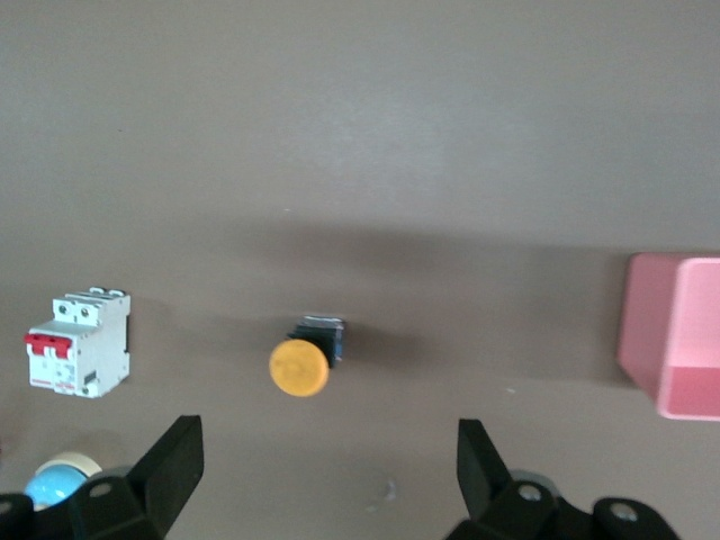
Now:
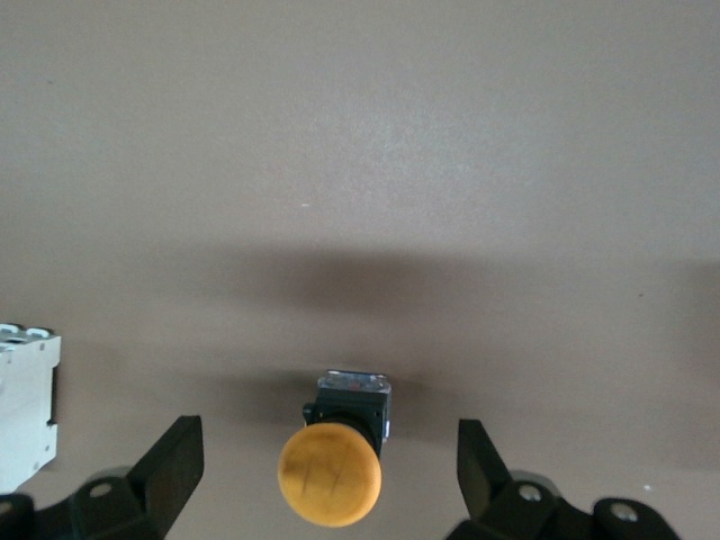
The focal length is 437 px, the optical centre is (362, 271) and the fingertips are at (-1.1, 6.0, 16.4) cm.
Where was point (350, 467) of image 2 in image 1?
[310, 363]
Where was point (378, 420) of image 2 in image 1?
[332, 343]
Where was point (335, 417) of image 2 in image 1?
[304, 339]
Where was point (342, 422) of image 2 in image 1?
[307, 341]
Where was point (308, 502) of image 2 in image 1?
[286, 381]
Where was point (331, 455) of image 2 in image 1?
[299, 356]
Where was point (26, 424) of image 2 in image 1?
[113, 350]
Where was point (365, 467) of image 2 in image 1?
[317, 363]
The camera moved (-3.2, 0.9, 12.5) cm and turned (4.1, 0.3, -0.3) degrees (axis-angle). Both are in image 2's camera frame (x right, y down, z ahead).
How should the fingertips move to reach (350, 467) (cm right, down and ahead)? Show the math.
Match in image 1: (310, 363)
Lens distortion: small
With the camera's turn undone = (310, 363) rotated by (-4.1, -0.3, 0.3) degrees = (306, 396)
Shift in y = 396 - 467 = -71 px
Pixels from centre = 396 - 271 = 125 px
Depth = (focal length * move down - pixels from centre * move ahead) / shift = (437 * 0.9 - 125 * 12.5) / (-71) = (393.3 - 1562.5) / (-71) = -1169.2 / (-71) = 16.5 cm
Right of the camera = (x - centre x) * depth / focal length = (350 - 362) * 16.5 / 437 = -0.5 cm
Down from the camera = (y - centre y) * depth / focal length = (467 - 271) * 16.5 / 437 = 7.4 cm
Offset = (right, down, depth) - fingertips = (-0.5, 7.4, 16.5) - (-1.1, 6.0, 16.4) = (0.6, 1.4, 0.1) cm
If I closed now, would that point be between the fingertips? maybe
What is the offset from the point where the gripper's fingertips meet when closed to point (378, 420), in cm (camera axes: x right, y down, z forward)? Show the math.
Match in image 1: (332, 343)
Lens distortion: small
With the camera's turn undone = (332, 343) rotated by (-4.1, -0.3, 0.3) degrees = (329, 375)
Shift in x = 329 - 378 = -49 px
Pixels from centre = 329 - 362 = -33 px
Depth = (focal length * move right - pixels from centre * move ahead) / shift = (437 * (-3.2) - (-33) * 12.5) / (-49) = (-1398.4 - (-412.5)) / (-49) = -985.9 / (-49) = 20.1 cm
Right of the camera = (x - centre x) * depth / focal length = (378 - 362) * 20.1 / 437 = 0.7 cm
Down from the camera = (y - centre y) * depth / focal length = (420 - 271) * 20.1 / 437 = 6.9 cm
Offset = (right, down, depth) - fingertips = (0.7, 6.9, 20.1) - (-1.1, 6.0, 16.4) = (1.8, 0.9, 3.7) cm
If I closed now, would that point be between the fingertips? no
